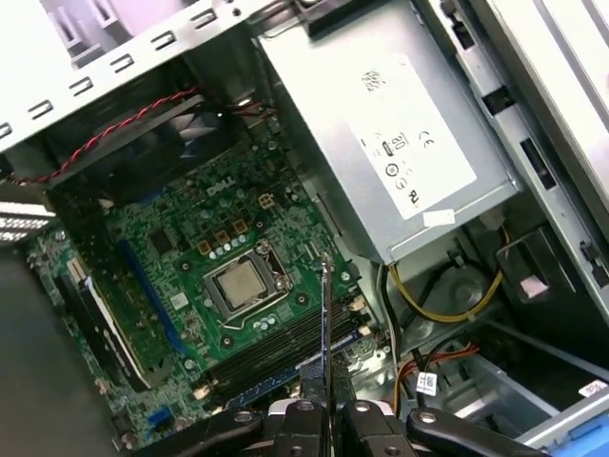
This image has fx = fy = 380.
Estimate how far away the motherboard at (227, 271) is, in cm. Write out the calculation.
Actual size ≈ 24.6 cm
Endpoints: (68, 328), (331, 235)
Size in pixels = √((331 - 68)² + (328 - 235)²) = 279 px
Depth = focal length · actual size / size in pixels = 380 · 24.6 / 279 = 33.5 cm
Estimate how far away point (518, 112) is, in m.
0.180
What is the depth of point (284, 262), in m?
0.331
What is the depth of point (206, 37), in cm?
17.7
